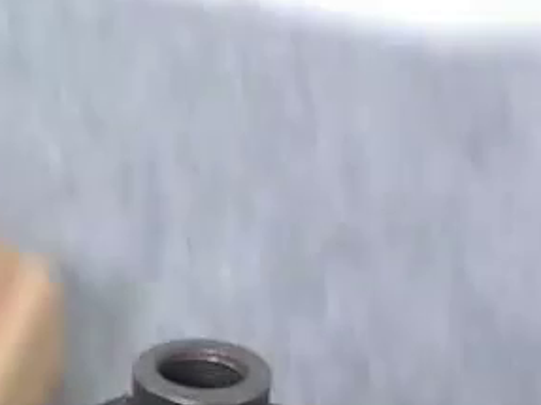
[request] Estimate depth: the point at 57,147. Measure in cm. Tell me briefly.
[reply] 26.3 centimetres from the camera.
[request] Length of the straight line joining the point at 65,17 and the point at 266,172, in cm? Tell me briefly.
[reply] About 9.4 centimetres apart.
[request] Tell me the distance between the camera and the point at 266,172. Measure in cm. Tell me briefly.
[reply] Roughly 26.8 centimetres.
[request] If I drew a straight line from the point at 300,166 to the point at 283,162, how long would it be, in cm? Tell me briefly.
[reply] approx 0.5 centimetres
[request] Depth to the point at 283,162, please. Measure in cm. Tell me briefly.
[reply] The camera is 27.1 centimetres from the point at 283,162.
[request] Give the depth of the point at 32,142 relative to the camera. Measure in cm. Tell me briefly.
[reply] Depth: 26.3 centimetres.
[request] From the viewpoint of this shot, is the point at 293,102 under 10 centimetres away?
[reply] No.
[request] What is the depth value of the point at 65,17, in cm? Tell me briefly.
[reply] I'd estimate 30.0 centimetres.
